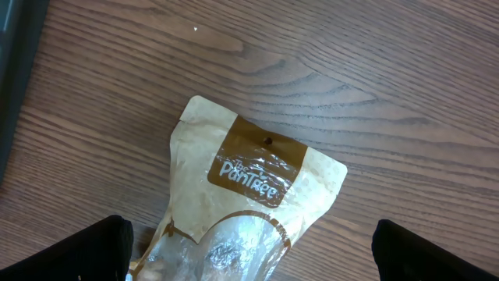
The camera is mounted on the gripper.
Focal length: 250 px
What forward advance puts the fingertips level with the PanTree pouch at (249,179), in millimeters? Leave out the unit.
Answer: 109
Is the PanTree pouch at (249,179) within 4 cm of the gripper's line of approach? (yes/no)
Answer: no
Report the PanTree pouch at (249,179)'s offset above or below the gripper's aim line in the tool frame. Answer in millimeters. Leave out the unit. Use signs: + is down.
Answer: 52
